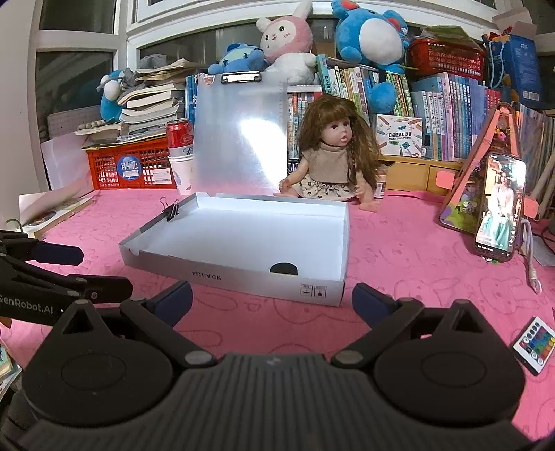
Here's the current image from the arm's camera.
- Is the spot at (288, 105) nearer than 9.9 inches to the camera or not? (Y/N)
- N.
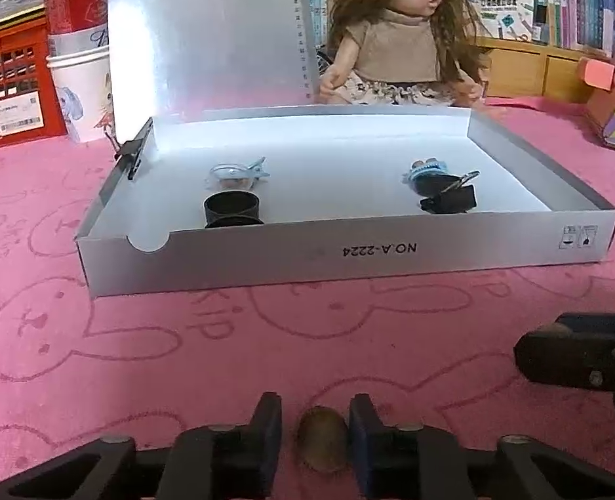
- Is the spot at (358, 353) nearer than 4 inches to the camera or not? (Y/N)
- N.
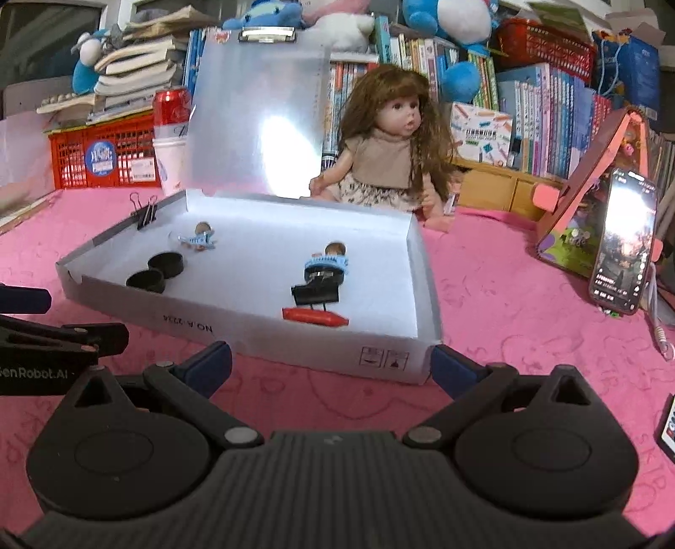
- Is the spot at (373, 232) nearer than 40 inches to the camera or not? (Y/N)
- Y.
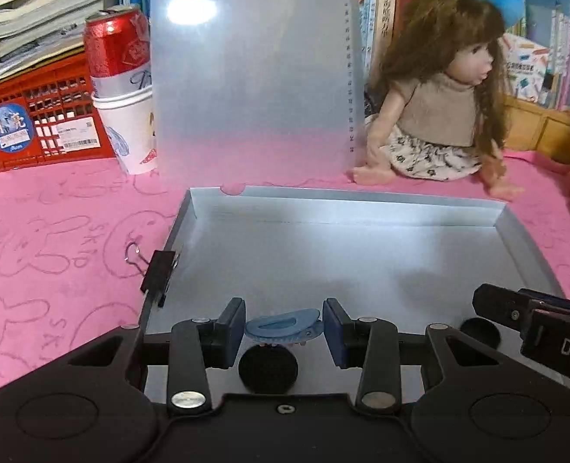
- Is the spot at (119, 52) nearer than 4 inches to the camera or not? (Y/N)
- N.
